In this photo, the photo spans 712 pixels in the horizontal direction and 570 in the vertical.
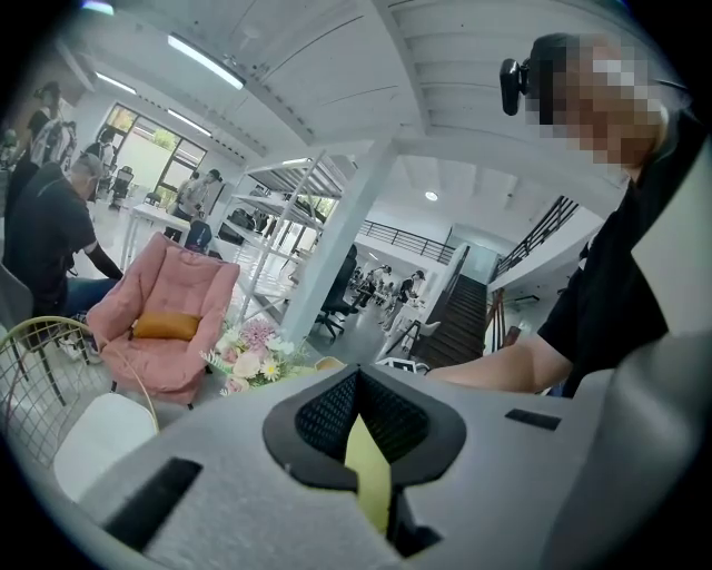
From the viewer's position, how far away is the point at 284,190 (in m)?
2.426

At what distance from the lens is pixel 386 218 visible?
7708 mm

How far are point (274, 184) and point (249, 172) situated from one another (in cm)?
44.3

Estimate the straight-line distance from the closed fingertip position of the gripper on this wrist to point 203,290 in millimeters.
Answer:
1223

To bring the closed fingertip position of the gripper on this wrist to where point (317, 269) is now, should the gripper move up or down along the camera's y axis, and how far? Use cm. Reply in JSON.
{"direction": "up", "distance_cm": 17.6}

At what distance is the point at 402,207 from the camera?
739.0 cm

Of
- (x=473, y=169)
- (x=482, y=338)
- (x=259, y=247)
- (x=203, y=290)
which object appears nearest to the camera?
(x=203, y=290)

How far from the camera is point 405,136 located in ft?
4.594

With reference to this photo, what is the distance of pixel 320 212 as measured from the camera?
7029mm

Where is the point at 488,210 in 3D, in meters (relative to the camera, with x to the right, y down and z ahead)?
(5.365, -2.930, 5.500)

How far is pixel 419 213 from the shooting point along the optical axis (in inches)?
278.95

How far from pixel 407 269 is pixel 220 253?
644.5cm

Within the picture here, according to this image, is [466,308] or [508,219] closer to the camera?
[466,308]

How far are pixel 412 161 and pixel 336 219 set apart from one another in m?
6.214

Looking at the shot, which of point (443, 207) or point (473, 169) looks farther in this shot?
point (443, 207)

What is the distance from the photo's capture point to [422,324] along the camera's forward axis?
2522 mm

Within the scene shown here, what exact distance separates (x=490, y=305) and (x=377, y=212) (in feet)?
20.572

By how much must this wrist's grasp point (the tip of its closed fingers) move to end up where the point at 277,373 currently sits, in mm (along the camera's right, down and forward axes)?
(-131, 87, 118)

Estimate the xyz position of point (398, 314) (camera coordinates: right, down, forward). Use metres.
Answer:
(0.839, 0.635, 3.281)

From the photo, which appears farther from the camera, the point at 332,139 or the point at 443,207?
the point at 443,207

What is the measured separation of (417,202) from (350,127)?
6.228 meters

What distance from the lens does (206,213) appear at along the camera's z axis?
146.55 inches

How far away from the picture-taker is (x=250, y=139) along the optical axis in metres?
2.759

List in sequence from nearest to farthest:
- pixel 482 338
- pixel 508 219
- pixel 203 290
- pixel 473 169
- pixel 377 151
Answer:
pixel 203 290 < pixel 377 151 < pixel 482 338 < pixel 473 169 < pixel 508 219

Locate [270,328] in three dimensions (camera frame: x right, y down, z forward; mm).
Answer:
(-159, 85, 284)

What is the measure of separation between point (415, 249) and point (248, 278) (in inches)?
263.91

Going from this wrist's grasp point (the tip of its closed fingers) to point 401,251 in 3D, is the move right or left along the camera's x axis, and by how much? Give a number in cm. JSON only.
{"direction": "right", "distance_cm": 191.1}
